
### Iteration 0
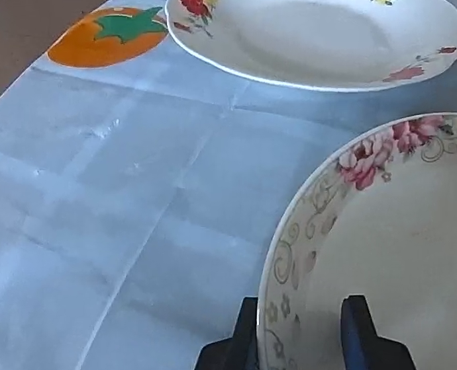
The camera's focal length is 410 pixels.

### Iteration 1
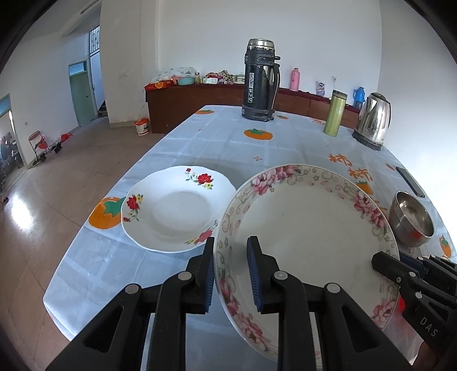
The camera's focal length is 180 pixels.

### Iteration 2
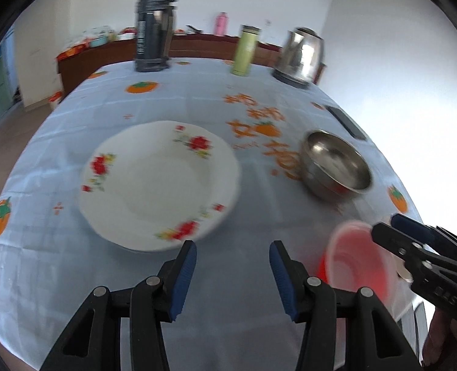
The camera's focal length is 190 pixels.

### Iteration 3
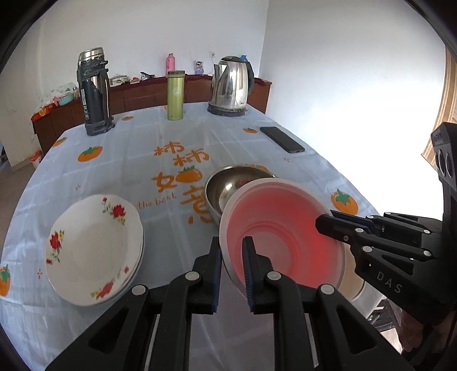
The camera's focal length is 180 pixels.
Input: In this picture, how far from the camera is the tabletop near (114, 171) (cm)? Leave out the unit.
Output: 34.0
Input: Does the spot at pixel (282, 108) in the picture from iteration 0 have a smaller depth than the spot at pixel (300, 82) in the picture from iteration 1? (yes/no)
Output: yes
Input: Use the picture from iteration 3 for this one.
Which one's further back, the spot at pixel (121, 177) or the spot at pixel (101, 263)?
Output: spot at pixel (121, 177)
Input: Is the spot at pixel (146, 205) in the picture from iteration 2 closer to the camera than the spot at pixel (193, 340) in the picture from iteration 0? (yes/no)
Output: no
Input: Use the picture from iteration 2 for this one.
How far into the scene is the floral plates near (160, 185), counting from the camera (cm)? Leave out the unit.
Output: 21.9
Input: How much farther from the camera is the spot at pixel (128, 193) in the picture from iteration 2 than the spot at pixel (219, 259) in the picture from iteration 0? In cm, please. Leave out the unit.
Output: 5.2
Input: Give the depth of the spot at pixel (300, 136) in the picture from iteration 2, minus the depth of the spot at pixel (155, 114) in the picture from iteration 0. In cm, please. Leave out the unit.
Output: 15.4
